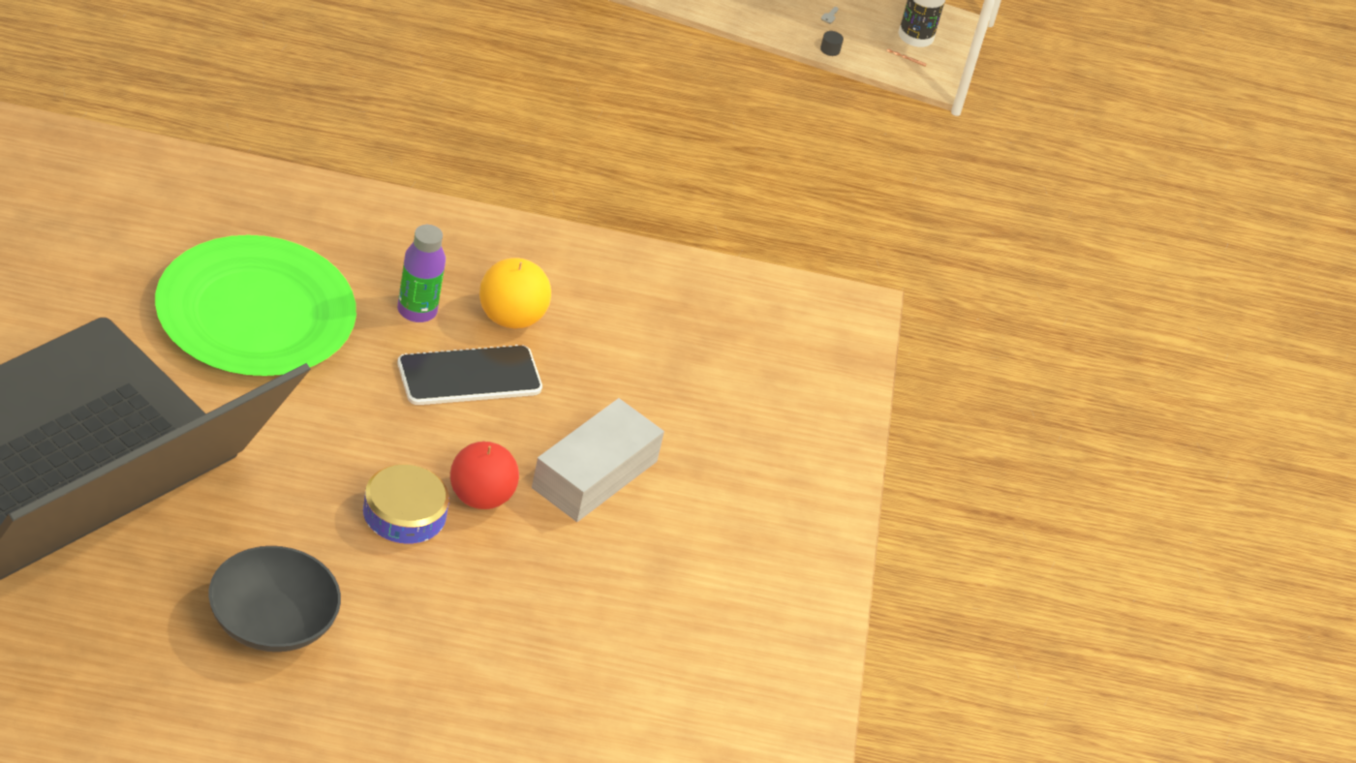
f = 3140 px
So how far away from us is the bowl at (274, 597) in this picture?
~3.10 m
Tell me the distance from the viewpoint to the bottle at (422, 275).
~3.35 m
How far from the camera would you say the spot at pixel (582, 89) is?
~4.72 m
How far is the bowl at (274, 597) to the block at (597, 459)?
~0.37 m
In this image, is the spot at pixel (231, 135) over 2 m away from the camera? Write 1 for yes and 0 for no.
1
How much distance lies between the laptop at (97, 421) and the bottle at (422, 275), point to point?
~0.38 m
Camera distance of the block at (597, 459)?
~3.24 m
